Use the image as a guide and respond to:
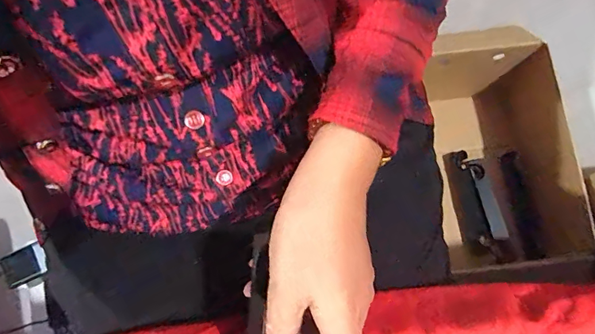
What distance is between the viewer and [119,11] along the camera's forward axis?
224 mm

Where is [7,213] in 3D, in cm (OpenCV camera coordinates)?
(-56.1, 9.2, 93.5)

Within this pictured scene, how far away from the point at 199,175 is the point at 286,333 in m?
0.13

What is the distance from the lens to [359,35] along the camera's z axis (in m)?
0.28

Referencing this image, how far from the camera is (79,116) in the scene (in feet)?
0.94

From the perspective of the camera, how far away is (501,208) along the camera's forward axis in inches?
30.91

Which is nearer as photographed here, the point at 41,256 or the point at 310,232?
the point at 310,232

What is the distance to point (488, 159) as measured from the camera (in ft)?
2.73

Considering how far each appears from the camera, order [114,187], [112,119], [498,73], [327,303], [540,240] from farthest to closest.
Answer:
[498,73]
[540,240]
[114,187]
[112,119]
[327,303]

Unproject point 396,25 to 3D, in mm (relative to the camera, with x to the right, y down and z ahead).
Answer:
(63, -89, 273)

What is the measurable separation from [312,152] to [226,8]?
0.300 ft

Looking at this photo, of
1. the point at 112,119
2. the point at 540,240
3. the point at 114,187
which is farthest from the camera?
the point at 540,240

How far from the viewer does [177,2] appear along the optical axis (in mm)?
222

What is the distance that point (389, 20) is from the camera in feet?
0.90

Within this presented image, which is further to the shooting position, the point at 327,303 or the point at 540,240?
the point at 540,240

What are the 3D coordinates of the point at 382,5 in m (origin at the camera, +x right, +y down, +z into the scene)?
(0.055, -0.102, 0.276)

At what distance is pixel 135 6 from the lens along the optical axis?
0.22m

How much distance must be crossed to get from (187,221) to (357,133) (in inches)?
6.62

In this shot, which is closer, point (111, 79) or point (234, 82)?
point (111, 79)

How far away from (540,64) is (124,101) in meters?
0.67

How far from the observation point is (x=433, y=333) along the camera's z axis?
29.7 cm

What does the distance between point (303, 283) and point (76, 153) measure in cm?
18.8

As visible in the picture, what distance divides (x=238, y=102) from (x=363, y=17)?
0.10 m
